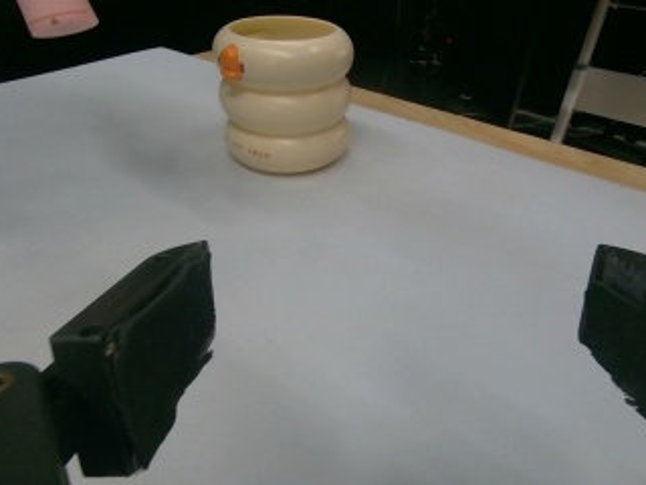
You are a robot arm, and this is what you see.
### Give me the range from the camera to point (148,104). Use cm. Number only.
46.5

### Point (540,114) from point (287,415), distance in cm? Number only.
188.7

### Determine whether point (154,53) or point (475,37) is closer to the camera.
point (154,53)

### Camera-wise, point (5,152) or point (287,415), which is closer?
point (287,415)

### Tell me how far into the scene point (592,53) sits, measured from the camera. Use cm. Number only.
145.1

### I want to know how far point (540,114) is from the camera. Use cm. Number only.
173.3

